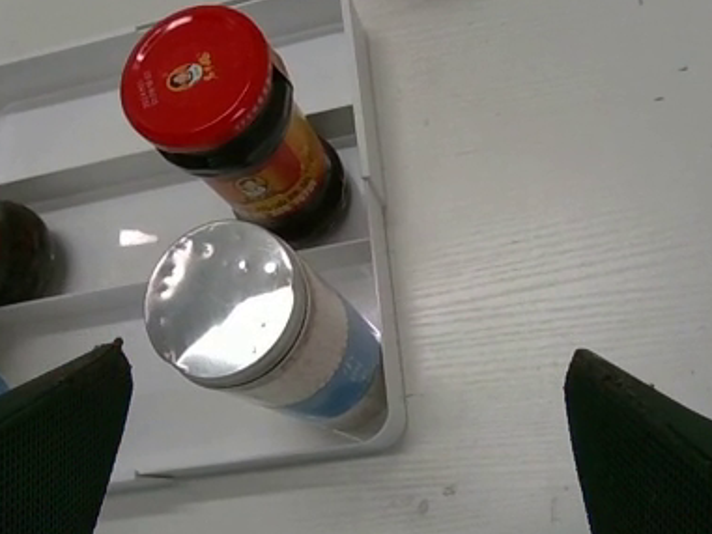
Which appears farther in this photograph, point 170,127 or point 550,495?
point 550,495

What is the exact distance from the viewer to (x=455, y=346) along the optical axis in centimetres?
37.8

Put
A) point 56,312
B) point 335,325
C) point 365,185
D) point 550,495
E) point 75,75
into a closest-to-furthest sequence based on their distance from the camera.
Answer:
point 335,325 → point 550,495 → point 365,185 → point 56,312 → point 75,75

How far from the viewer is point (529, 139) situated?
40.3 centimetres

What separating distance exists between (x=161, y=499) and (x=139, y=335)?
9.4 cm

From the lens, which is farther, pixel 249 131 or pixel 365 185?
pixel 365 185

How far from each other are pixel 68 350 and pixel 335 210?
18.1 centimetres

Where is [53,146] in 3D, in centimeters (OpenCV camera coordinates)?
(-19.8, -7.9, 48.5)

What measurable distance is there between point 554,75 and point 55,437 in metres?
0.361

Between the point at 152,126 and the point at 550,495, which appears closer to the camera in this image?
the point at 152,126

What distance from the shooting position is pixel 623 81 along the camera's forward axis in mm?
399

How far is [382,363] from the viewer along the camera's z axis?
0.354 metres

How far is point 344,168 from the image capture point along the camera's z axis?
1.386 feet

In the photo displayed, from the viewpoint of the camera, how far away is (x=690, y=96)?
38.6 cm

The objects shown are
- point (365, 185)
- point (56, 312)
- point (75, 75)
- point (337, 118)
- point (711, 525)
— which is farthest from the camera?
point (75, 75)

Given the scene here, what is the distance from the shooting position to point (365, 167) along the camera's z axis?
375 millimetres

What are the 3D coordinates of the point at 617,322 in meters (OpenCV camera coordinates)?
(0.130, 0.027, 0.359)

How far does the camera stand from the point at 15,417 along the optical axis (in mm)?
107

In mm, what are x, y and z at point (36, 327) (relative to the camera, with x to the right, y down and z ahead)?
(-192, 37, 444)

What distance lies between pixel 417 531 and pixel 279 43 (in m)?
0.299

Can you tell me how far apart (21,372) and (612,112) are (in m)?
0.371

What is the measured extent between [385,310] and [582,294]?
0.100 metres

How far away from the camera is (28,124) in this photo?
0.496 metres
